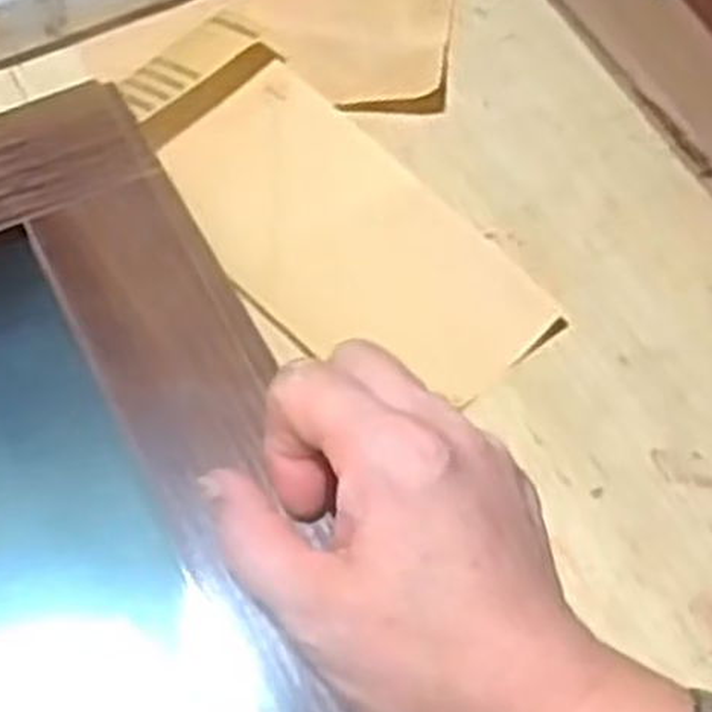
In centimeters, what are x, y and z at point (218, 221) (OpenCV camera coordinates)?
(-6.8, -6.6, 58.3)

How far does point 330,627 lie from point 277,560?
2.3 cm

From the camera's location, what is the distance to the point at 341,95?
62.5cm

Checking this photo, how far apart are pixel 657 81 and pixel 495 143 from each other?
10.9cm

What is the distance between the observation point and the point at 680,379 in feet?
1.867

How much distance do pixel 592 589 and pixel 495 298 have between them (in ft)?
0.475

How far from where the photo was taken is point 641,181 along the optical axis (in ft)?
2.034

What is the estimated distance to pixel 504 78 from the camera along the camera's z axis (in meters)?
0.652

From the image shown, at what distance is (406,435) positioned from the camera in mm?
307

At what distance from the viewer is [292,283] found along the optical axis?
0.577 meters

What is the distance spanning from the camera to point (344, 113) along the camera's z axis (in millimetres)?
620

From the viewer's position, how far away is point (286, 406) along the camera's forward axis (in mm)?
325

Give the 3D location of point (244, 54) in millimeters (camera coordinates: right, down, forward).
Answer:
(-59, -156, 626)

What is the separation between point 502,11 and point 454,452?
42.2cm

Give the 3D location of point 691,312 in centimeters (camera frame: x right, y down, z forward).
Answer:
(15.8, -2.0, 58.6)

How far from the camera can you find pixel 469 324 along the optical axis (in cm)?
57.7
